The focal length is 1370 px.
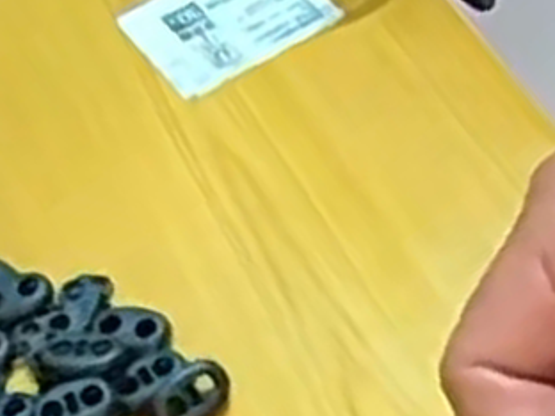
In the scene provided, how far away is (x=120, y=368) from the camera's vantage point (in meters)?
0.354

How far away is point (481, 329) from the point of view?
265mm

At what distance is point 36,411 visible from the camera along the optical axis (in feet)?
1.148

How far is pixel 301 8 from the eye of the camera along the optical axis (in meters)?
0.445

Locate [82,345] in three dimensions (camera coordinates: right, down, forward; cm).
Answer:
(-5.0, 3.6, 36.0)

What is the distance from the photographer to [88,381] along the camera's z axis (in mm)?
350

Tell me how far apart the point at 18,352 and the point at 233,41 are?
128 mm

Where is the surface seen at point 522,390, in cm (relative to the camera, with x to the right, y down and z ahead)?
(4.7, 3.5, 26.1)

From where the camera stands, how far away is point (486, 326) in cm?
26.5

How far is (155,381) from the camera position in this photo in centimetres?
35.6

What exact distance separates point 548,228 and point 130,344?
0.457ft

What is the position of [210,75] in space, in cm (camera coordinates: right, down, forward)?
(-2.1, -4.1, 43.5)

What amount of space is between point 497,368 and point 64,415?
12.9 cm

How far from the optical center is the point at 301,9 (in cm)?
44.5

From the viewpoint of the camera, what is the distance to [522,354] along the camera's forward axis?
26.1 centimetres
